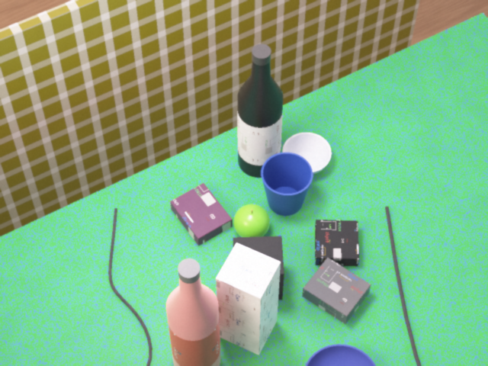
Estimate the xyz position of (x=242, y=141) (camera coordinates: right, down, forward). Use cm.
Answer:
(-0.3, -7.1, 180.4)

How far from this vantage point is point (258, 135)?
1.76 metres

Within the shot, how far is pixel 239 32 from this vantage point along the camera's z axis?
205.6 cm

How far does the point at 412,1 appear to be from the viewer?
2300 millimetres

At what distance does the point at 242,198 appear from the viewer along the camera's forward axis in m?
1.85

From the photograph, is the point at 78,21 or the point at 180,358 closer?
the point at 180,358

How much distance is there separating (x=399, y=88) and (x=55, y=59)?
0.64 metres

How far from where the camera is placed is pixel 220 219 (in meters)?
1.79

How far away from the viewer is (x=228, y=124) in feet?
7.50

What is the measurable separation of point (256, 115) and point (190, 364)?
1.369 feet

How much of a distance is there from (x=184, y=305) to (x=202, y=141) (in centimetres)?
84.4

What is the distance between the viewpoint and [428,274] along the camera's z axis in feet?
5.79

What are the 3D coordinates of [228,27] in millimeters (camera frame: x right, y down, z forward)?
(-30, -301, 2026)

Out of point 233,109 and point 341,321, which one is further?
point 233,109

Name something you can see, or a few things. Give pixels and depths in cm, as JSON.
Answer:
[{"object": "cup", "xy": [286, 180], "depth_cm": 184.3}]

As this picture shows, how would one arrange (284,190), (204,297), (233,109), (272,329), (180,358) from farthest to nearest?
(233,109), (284,190), (272,329), (180,358), (204,297)

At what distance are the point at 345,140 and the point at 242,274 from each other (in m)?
0.47

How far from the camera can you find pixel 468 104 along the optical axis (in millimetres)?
1963
